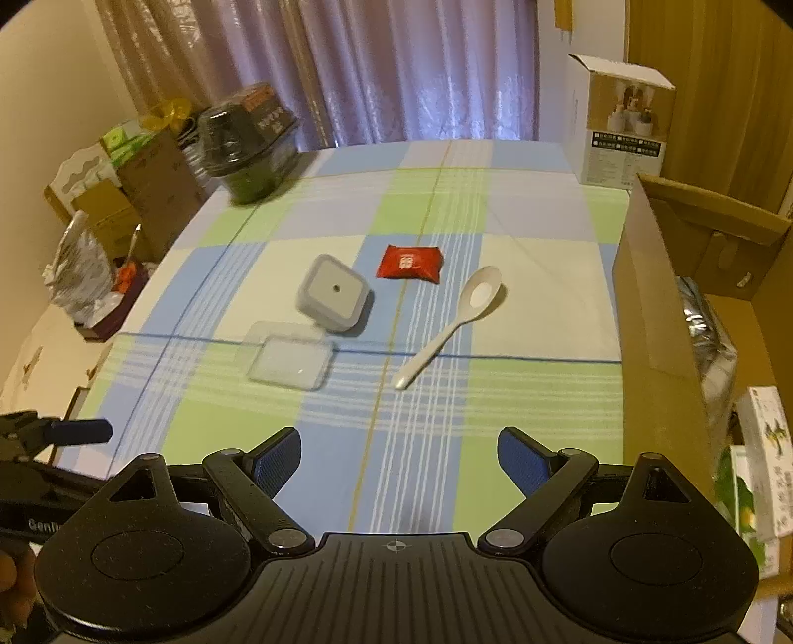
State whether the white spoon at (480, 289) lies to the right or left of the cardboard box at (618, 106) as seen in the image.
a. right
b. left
b

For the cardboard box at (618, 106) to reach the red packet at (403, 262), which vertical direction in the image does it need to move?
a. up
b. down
b

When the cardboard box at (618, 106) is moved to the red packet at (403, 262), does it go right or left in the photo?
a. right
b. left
b

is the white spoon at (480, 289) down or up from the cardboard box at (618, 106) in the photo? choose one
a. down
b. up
a

